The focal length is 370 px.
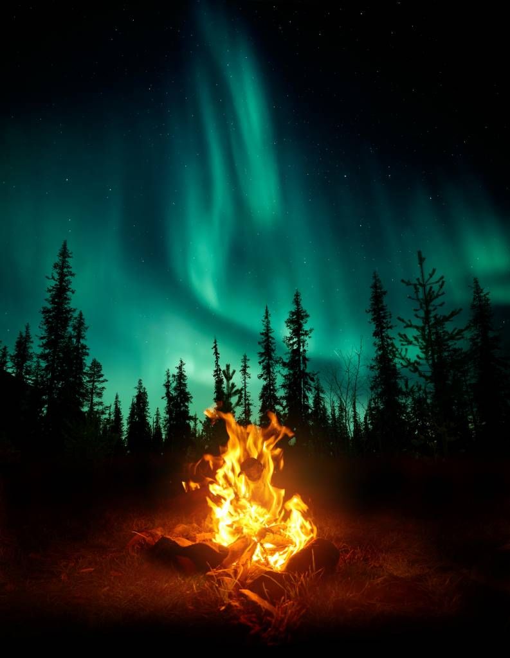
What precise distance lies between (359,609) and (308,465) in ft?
22.7

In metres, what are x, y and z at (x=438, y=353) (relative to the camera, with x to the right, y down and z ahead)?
(8.45, 1.14, 17.17)

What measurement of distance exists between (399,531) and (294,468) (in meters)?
3.86

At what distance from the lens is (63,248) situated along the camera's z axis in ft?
104

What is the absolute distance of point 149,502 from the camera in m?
9.46

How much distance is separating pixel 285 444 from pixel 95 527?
398 inches

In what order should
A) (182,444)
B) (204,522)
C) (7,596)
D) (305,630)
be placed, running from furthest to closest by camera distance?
(182,444), (204,522), (7,596), (305,630)

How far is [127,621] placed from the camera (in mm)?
4273

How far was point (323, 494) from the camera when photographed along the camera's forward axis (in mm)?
10141

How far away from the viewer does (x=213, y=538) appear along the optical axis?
643cm

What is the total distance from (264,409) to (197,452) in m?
26.5

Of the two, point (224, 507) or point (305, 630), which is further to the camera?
point (224, 507)

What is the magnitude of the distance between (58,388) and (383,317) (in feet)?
85.4

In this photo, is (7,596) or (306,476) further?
(306,476)

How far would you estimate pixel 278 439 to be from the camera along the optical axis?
285 inches

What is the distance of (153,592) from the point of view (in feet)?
16.5

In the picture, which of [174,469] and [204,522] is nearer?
[204,522]

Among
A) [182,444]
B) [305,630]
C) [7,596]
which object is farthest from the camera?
[182,444]

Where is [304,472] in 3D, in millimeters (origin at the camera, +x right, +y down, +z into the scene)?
(1449, 4207, 10898)

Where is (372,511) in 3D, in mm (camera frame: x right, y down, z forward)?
(2904, 4515, 9188)

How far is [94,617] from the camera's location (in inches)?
169

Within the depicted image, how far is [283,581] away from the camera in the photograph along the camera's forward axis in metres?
4.97

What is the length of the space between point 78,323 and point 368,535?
3566 centimetres
